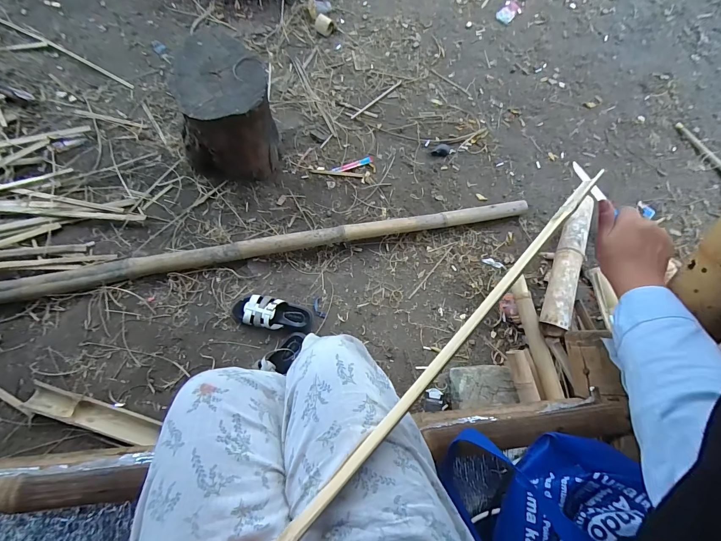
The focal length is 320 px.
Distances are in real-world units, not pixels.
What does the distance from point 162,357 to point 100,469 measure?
2.003 feet

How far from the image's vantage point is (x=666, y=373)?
293 millimetres

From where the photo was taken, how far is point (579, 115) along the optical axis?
4.466 feet

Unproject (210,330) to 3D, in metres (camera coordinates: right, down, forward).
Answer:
(-0.471, 0.190, 1.023)

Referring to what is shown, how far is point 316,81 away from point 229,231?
0.727m

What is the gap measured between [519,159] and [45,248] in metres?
1.718

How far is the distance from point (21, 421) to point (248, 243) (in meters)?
0.759

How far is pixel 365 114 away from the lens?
4.327 feet

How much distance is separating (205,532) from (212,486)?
4.0cm

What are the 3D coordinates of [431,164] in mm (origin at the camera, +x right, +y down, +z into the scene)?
(284, -422, 1293)

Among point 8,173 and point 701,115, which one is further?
point 701,115

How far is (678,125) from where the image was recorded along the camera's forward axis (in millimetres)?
1361

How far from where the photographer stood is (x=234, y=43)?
90.1 cm

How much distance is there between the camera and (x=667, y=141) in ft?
4.430

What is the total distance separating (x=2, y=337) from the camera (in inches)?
37.17

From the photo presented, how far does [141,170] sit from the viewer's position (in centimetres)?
115.2

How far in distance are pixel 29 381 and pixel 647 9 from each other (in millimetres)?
2705

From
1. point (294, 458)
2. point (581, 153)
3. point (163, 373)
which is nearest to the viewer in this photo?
point (294, 458)

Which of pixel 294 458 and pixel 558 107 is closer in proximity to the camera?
pixel 294 458

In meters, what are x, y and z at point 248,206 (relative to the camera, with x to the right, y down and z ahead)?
(-0.405, -0.231, 1.172)

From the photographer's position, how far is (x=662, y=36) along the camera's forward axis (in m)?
1.421

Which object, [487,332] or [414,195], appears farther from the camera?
[414,195]

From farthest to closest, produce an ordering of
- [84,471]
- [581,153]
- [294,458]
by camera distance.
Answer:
[581,153]
[84,471]
[294,458]
